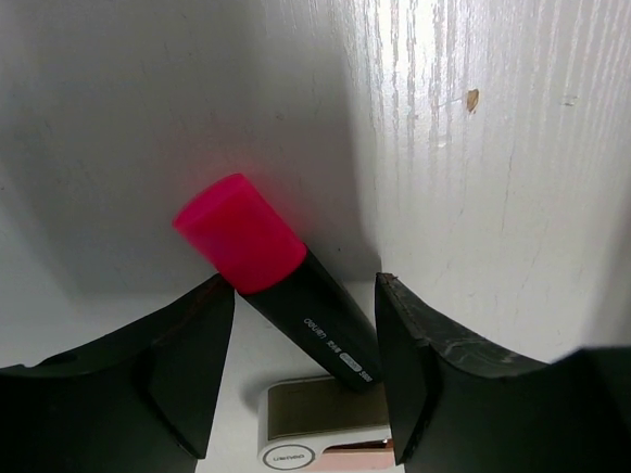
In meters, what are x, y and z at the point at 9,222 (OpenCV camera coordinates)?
(-0.094, -0.004, 0.130)

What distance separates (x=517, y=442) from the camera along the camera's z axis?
45 mm

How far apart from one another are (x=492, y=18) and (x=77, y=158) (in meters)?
0.118

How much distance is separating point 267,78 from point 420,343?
0.250 ft

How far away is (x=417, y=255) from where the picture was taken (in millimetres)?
150

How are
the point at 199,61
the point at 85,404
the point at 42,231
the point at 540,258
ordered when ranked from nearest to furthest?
the point at 85,404
the point at 199,61
the point at 42,231
the point at 540,258

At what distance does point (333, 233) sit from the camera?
0.465ft

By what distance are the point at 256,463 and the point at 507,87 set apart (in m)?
0.210

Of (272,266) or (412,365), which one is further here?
(272,266)

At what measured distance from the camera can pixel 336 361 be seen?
0.158m

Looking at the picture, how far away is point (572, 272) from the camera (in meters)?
0.161

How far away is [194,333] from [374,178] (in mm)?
69

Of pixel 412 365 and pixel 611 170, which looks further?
pixel 611 170

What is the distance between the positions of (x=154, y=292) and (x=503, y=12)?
0.137 metres

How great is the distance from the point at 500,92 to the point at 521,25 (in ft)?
0.057

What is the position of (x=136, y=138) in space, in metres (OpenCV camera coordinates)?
(-0.050, -0.027, 0.118)

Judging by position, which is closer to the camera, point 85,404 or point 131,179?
point 85,404

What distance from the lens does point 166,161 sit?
0.402 ft

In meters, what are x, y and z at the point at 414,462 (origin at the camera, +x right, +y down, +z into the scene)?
(0.019, 0.042, 0.079)

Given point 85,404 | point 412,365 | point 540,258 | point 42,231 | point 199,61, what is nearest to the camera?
point 85,404

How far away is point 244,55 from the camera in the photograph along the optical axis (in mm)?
108

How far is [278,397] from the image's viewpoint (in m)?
0.179

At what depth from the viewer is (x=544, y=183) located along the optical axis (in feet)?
0.449
